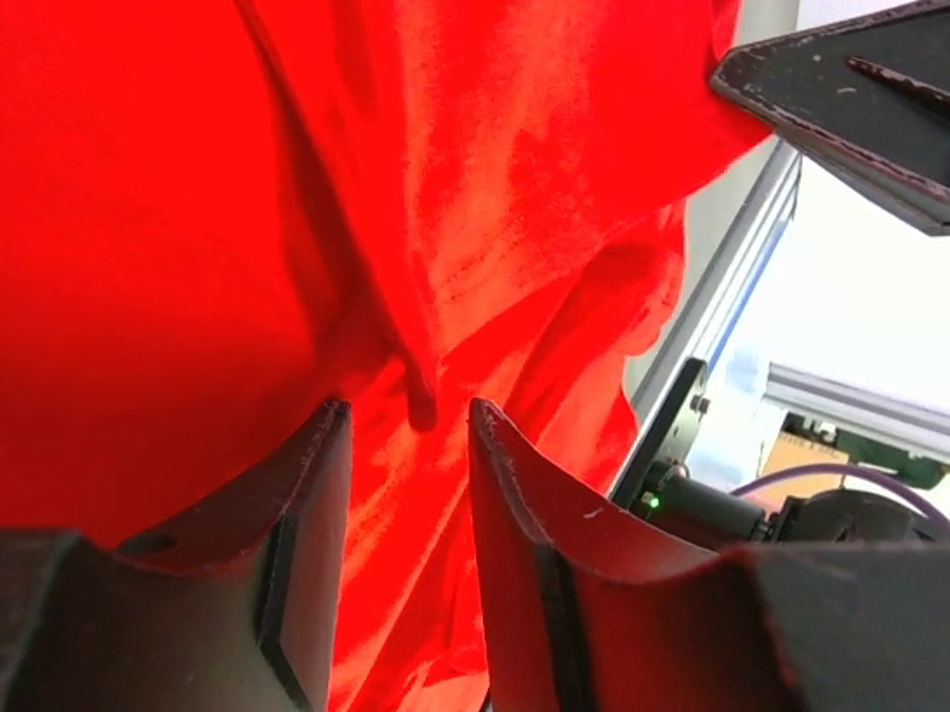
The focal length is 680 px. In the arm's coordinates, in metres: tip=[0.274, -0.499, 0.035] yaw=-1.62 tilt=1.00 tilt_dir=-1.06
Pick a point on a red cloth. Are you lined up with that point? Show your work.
Red cloth: at (188, 178)
Spot straight below the gripper: (379, 404)
Gap right in the image ≈ -0.041 m
Gap up in the image ≈ 0.057 m
Image right, in the arm's axes = (cos(yaw), sin(yaw)) = (cos(-1.62), sin(-1.62)) = (-0.049, -0.999)
Image up, in the arm's axes = (-sin(yaw), cos(yaw)) = (0.999, -0.049)
Move = gap right × image right + gap up × image up = -0.041 × (-0.049, -0.999) + 0.057 × (0.999, -0.049) = (0.059, 0.038) m
Target = tip + move = (0.274, -0.499) + (0.059, 0.038) = (0.333, -0.461) m
Length of the move = √(0.059² + 0.038²) = 0.070 m
Lined up (within 0.02 m)? 0.070 ≥ 0.02, so no
